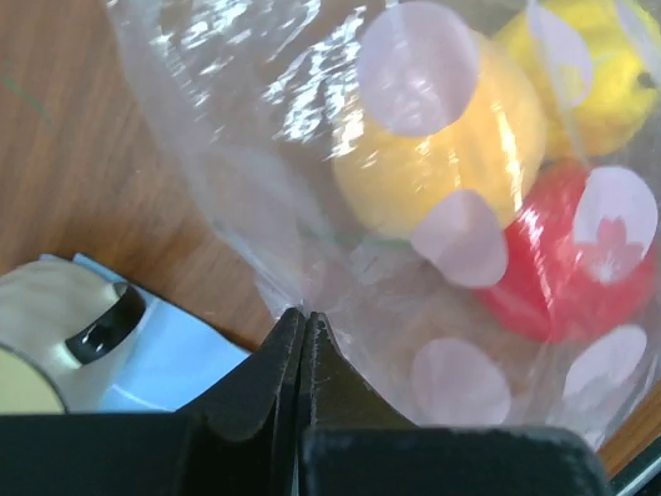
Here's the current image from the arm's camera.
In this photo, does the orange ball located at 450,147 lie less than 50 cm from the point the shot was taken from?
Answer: Yes.
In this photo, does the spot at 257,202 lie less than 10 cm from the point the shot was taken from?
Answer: No.
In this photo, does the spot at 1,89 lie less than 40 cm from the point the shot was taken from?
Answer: Yes.
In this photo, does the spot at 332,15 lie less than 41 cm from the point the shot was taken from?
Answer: Yes.
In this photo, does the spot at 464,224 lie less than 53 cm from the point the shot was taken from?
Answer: Yes.
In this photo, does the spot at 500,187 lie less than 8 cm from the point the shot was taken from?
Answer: No.
